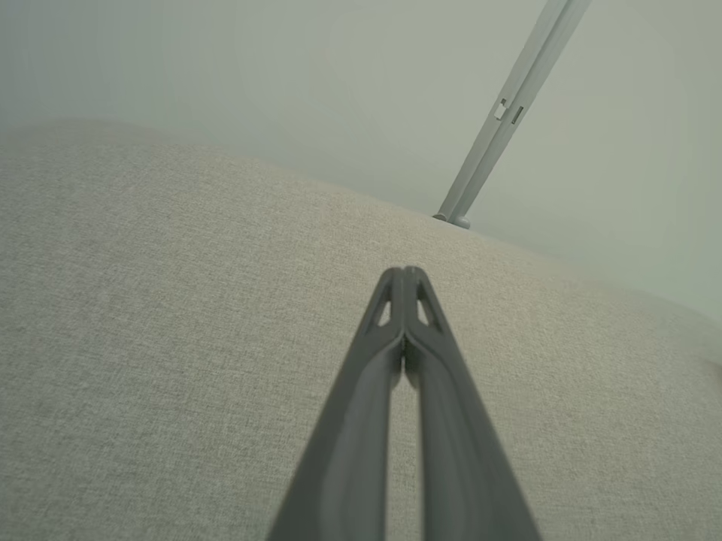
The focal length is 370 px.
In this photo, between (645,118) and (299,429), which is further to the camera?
(645,118)

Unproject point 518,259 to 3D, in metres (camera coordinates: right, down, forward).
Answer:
(0.211, -0.015, 0.474)

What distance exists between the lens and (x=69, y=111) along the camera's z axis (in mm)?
709

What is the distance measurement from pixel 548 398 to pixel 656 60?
68.7 cm

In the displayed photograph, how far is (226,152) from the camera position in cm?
45.2

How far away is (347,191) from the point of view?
475 mm

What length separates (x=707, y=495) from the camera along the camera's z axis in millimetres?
268

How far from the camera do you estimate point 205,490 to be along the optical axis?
18.4 cm

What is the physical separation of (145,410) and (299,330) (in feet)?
0.327

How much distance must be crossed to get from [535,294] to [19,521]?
431mm

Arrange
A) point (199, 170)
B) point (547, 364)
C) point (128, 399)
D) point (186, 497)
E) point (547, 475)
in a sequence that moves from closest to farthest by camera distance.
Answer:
point (186, 497) < point (128, 399) < point (547, 475) < point (547, 364) < point (199, 170)

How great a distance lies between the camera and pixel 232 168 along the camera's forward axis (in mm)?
415

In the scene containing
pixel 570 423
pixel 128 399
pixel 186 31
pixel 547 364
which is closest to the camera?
pixel 128 399

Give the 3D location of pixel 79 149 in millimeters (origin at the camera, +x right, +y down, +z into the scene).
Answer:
(-267, -115, 359)

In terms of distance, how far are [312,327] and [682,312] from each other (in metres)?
0.628

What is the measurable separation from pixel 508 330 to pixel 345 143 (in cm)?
52.1

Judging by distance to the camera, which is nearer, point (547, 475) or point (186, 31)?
point (547, 475)

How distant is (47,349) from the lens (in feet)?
0.683

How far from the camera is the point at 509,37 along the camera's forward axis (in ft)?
1.931

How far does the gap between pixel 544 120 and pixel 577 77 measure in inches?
3.56

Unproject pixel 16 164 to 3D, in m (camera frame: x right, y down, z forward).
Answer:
(-0.291, -0.089, 0.317)

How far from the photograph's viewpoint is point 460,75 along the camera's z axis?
630 millimetres

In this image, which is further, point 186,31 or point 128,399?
point 186,31
